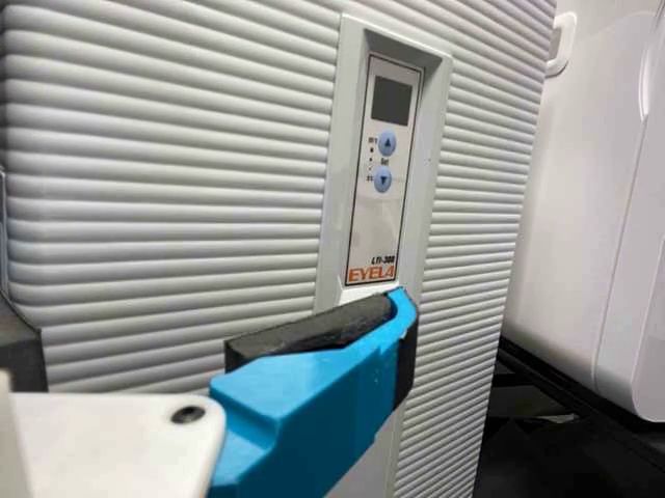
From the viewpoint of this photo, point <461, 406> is thirty-two centimetres away.
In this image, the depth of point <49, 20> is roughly fourteen centimetres.
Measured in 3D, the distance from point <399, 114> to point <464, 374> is eighteen centimetres.
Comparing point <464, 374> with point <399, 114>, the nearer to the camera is point <399, 114>.
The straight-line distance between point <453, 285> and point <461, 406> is nine centimetres.
